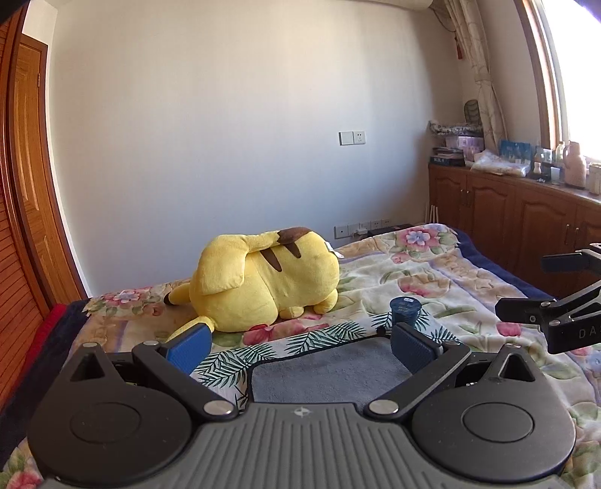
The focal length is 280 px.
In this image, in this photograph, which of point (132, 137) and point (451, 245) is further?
point (132, 137)

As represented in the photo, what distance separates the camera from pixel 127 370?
8.2cm

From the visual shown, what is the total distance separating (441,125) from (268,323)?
1.704 m

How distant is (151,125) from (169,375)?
163.4 cm

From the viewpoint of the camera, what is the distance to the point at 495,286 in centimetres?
67.6

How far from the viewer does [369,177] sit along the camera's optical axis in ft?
5.472

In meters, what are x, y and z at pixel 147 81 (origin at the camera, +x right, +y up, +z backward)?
(-0.878, 1.006, -1.147)

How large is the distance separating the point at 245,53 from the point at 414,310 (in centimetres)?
155.2

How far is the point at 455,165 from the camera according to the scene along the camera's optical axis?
1.503m

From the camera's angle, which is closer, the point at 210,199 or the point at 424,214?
the point at 210,199

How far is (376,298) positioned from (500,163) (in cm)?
118.2

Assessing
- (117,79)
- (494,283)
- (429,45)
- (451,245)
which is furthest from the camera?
(429,45)

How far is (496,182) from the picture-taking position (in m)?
1.180

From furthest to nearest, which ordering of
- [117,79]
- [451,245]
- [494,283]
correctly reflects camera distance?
1. [117,79]
2. [451,245]
3. [494,283]

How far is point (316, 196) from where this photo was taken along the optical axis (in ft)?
5.384

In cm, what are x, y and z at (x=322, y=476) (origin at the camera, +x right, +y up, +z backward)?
(0.3, -3.9, -3.9)

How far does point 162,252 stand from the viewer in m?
1.537

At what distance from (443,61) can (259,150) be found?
1499 mm

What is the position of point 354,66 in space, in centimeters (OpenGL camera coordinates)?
(30.9, 118.3, -138.6)

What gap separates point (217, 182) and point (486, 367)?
5.171 ft

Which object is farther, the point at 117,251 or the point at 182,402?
the point at 117,251

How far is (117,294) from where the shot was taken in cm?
79.9

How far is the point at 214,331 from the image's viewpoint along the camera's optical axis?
62.9 centimetres
